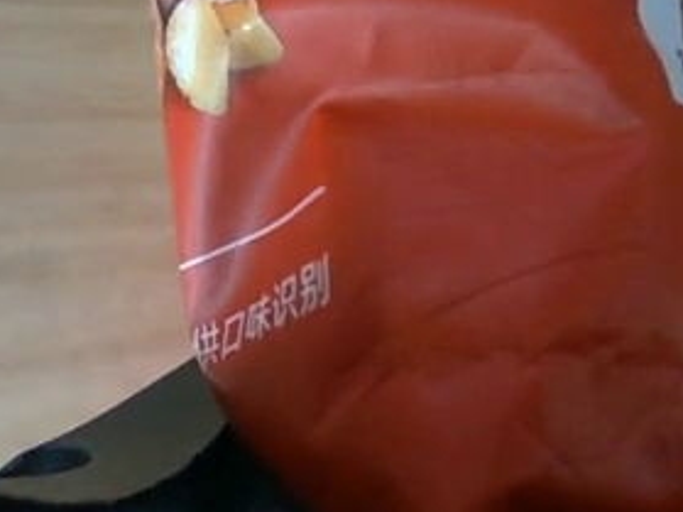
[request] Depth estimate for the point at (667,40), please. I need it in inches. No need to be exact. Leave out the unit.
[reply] 3
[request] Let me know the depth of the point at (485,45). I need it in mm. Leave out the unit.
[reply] 72
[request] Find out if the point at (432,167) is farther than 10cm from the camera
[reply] No.
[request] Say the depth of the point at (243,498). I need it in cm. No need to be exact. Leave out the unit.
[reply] 8
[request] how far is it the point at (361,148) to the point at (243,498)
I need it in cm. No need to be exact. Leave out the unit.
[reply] 3
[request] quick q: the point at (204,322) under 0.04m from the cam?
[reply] No.
